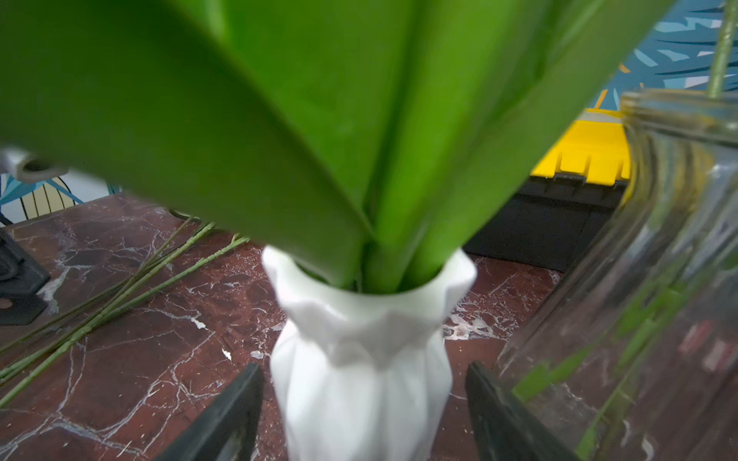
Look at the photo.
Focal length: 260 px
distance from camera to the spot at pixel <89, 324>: 26 centimeters
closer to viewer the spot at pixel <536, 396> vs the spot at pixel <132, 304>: The spot at pixel <536, 396>
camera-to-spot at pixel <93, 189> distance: 53 centimeters
